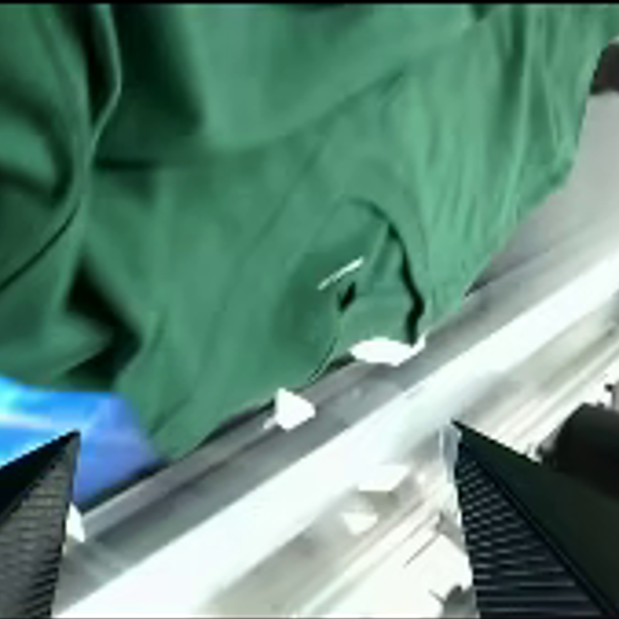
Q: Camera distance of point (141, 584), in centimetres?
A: 37.4 centimetres
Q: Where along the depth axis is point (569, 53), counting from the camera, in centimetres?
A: 59.3 centimetres
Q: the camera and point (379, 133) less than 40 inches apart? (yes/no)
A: yes
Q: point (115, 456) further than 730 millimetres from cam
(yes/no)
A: no
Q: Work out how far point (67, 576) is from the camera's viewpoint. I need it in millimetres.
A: 358 millimetres
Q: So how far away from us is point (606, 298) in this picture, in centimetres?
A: 74.8 centimetres
